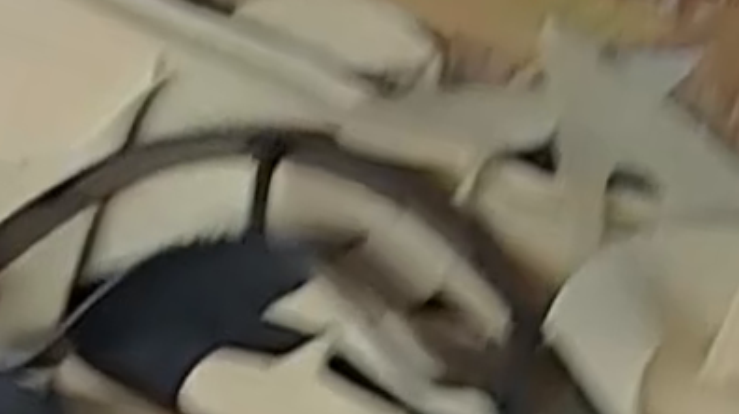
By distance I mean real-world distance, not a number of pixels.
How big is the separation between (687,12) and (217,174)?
0.164 m

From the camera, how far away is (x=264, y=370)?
430 mm

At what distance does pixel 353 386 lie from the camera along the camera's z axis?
435mm

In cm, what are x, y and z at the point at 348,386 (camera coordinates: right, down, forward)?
(-0.7, 6.0, 43.5)

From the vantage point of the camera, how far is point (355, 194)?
43.1 cm

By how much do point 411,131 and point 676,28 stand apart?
0.318ft

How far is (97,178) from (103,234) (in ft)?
0.073

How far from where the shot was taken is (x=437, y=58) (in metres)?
0.437

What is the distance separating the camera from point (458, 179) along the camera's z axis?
0.412m

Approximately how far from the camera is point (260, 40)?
426 mm

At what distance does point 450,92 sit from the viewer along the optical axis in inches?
16.91

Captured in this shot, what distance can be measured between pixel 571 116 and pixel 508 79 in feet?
0.089

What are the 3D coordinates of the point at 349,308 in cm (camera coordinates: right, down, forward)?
(-0.6, 3.3, 42.3)

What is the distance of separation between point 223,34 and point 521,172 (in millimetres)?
106

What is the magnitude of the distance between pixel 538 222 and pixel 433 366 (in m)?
0.057

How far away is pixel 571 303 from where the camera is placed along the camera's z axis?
38.3 cm

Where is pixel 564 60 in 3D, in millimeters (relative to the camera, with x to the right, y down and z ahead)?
(63, -47, 430)

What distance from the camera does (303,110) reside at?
0.420m
